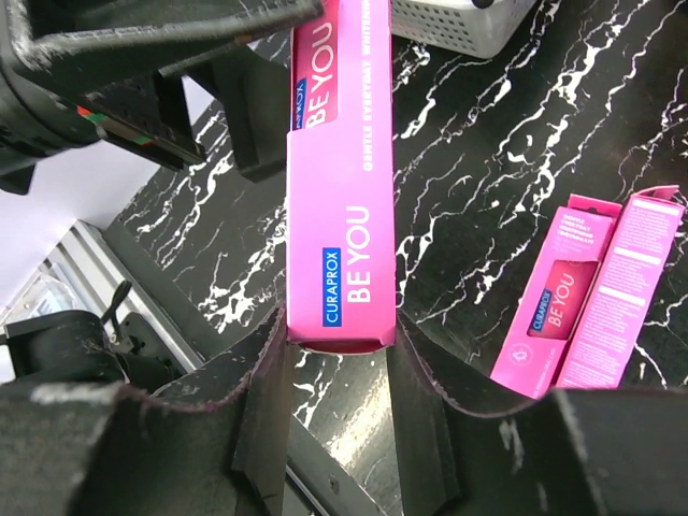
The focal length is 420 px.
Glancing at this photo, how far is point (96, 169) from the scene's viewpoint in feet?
1.89

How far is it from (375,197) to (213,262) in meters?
0.38

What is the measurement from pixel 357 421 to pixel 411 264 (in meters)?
0.14

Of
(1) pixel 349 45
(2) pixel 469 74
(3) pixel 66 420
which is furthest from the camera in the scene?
(2) pixel 469 74

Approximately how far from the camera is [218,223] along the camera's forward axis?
49.1 cm

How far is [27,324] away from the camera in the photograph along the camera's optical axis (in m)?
0.32

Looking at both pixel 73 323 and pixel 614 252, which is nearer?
pixel 614 252

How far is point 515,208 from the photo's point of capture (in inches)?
14.23

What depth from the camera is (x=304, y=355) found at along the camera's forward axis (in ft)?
1.28

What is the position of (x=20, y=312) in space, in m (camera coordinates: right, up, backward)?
(-0.452, -0.069, -0.575)

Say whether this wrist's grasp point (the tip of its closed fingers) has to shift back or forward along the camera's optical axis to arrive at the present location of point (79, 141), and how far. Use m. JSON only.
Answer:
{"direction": "forward", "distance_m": 0.044}

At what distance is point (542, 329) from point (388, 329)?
215 mm

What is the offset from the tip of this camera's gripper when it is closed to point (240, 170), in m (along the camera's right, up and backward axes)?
(-0.055, 0.068, -0.073)

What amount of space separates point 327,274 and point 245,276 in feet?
1.13

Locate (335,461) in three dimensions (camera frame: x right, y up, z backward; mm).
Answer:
(-10, -166, -349)

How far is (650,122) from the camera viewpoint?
34.2cm

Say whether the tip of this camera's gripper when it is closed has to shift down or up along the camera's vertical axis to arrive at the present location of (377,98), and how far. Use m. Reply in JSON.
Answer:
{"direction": "up", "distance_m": 0.070}

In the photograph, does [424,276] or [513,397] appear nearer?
[513,397]

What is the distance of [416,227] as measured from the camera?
1.283ft

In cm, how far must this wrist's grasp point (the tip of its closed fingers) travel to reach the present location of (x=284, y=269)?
29.1

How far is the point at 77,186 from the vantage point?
57.1cm

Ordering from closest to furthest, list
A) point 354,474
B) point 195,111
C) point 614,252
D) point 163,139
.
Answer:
point 163,139
point 614,252
point 354,474
point 195,111

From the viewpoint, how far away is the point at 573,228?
0.31m

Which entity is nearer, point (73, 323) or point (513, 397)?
point (513, 397)

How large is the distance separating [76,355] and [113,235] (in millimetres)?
286

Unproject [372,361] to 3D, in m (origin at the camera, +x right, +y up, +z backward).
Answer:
(0.021, -0.086, -0.364)

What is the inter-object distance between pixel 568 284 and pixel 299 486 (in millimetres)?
271
